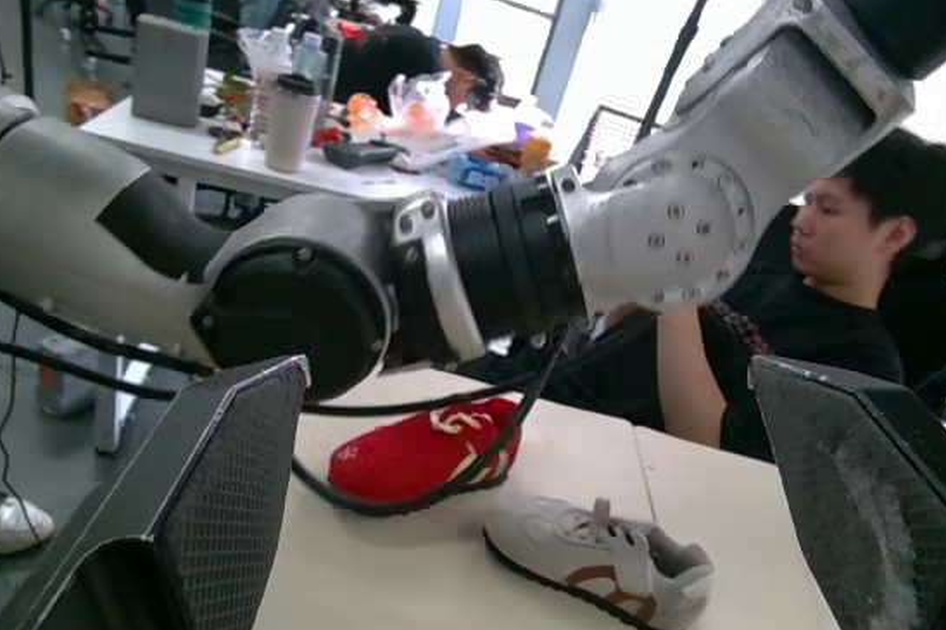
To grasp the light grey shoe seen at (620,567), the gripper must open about 6 cm.
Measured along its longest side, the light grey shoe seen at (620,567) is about 16 cm.
